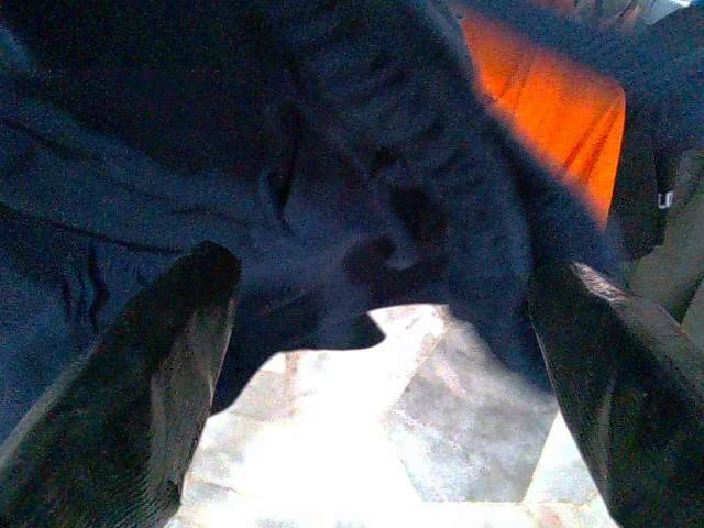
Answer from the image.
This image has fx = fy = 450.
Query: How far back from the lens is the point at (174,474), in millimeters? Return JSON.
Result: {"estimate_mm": 68}
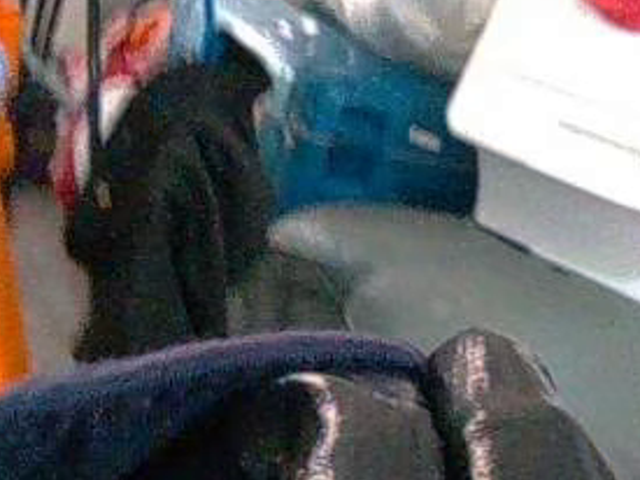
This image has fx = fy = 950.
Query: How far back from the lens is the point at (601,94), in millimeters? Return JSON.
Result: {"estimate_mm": 938}
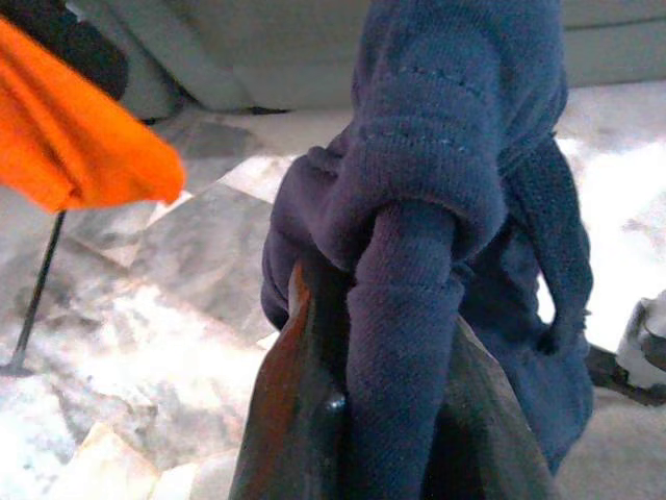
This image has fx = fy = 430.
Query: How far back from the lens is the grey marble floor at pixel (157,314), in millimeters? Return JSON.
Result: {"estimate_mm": 903}
